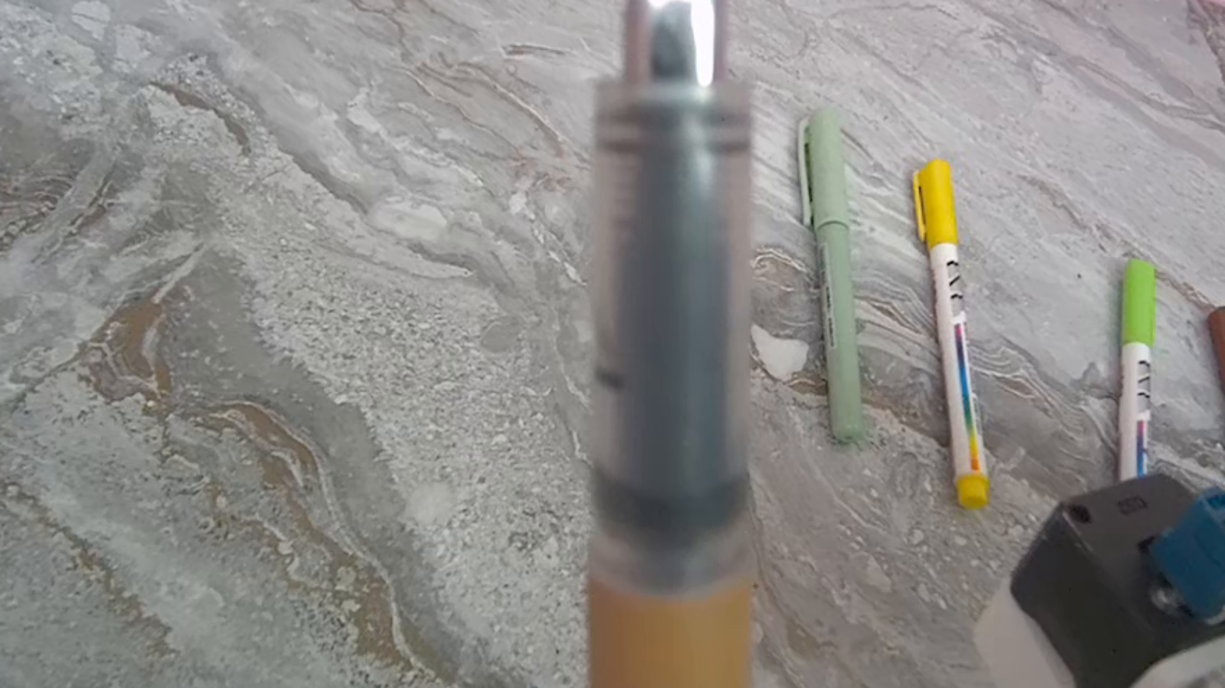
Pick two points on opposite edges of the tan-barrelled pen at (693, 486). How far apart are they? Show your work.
Real span ≈ 1.1 cm
Edges: (590, 486), (750, 486)
Span in the image = 750 − 590 = 160 px
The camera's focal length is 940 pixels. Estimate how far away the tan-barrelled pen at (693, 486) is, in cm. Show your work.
Depth = focal length × real span ÷ span in the image = 940 × 1.1 ÷ 160 = 6.5 cm
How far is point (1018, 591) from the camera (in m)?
0.19
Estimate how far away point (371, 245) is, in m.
0.29
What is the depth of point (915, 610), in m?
0.28
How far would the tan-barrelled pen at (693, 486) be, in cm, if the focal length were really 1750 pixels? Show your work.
Depth = focal length × real span ÷ span in the image = 1750 × 1.1 ÷ 160 = 12.0 cm
